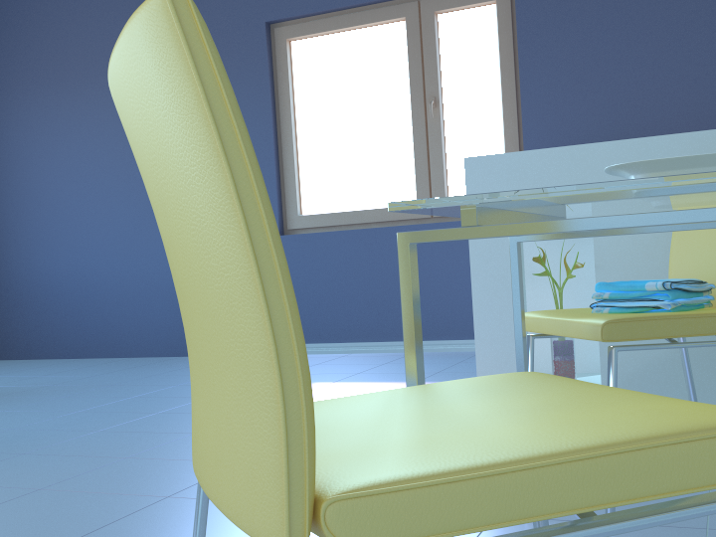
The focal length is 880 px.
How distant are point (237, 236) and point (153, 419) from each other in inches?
109

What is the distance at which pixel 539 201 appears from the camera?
1076 millimetres

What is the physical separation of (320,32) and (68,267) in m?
2.31

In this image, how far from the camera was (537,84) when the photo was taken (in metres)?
4.64

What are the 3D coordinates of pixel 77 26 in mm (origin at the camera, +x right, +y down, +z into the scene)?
(-1842, -1586, 5767)

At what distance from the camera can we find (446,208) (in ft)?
3.58

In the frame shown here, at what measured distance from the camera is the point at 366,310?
5049 mm

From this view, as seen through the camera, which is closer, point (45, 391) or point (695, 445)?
point (695, 445)

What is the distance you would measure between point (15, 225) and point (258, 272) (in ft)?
19.5

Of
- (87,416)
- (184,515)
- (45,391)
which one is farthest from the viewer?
(45,391)

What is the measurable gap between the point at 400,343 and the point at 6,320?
9.57 ft

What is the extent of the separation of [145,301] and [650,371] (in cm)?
390

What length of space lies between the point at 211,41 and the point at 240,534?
1.35 m

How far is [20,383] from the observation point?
460 cm

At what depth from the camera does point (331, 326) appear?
513cm

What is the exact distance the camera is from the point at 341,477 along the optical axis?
0.60 metres

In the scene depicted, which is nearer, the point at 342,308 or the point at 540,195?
the point at 540,195

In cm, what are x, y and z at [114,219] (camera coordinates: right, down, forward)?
(-158, -32, 570)

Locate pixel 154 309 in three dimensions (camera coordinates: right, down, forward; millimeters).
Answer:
(-1303, 264, 5602)

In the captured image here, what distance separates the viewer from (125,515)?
6.24 feet

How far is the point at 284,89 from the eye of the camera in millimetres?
5252

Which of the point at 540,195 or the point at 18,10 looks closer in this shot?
the point at 540,195

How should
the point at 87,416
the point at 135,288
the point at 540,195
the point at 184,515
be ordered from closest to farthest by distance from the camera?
the point at 540,195 < the point at 184,515 < the point at 87,416 < the point at 135,288
